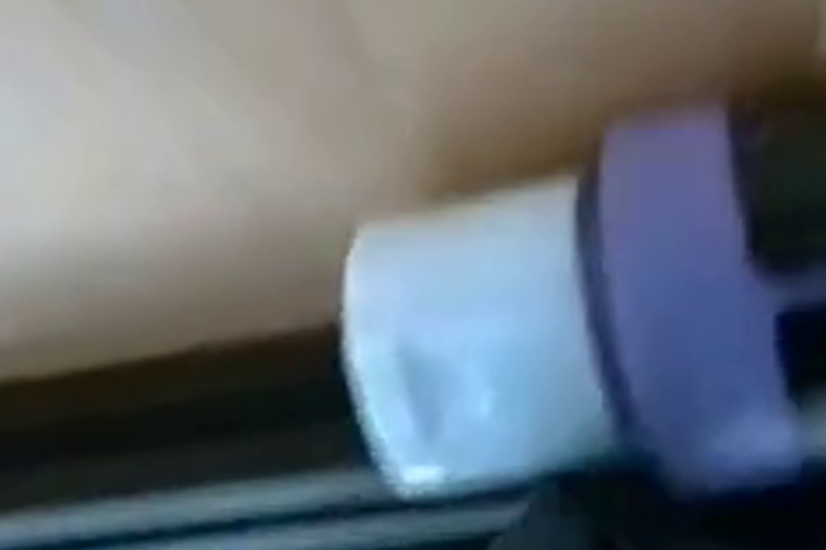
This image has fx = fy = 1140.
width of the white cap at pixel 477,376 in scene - 0.024 metres
